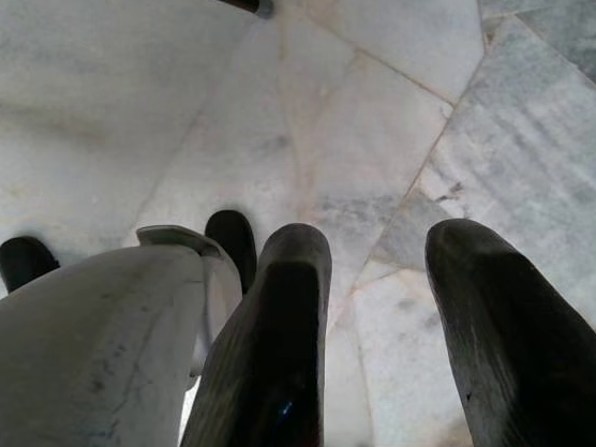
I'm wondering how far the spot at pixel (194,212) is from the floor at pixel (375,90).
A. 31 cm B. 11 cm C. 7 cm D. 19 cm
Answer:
A
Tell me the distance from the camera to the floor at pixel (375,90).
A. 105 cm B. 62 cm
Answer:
B
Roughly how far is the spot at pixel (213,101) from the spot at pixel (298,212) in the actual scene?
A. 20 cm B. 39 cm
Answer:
A
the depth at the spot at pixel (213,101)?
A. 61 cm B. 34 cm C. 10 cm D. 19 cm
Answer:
A
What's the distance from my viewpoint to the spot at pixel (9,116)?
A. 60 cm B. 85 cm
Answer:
A
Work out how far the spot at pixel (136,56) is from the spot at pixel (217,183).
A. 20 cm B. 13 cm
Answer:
A
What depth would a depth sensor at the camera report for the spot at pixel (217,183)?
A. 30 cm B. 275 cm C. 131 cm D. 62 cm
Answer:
D
